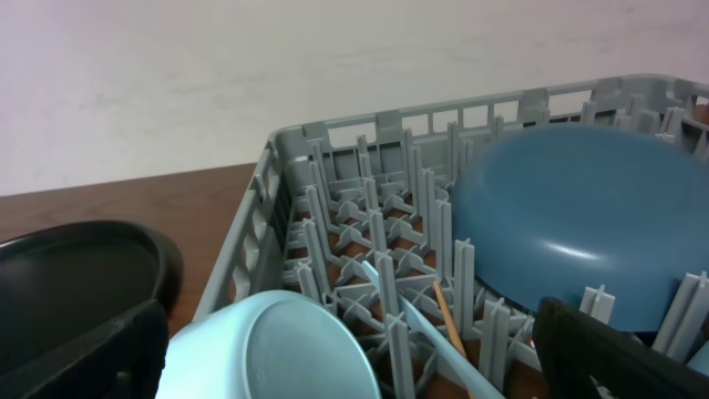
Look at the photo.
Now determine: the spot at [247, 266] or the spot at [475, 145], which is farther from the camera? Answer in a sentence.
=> I think the spot at [475, 145].
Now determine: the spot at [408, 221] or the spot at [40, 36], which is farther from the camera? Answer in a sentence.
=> I think the spot at [40, 36].
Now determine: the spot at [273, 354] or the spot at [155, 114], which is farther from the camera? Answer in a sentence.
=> I think the spot at [155, 114].
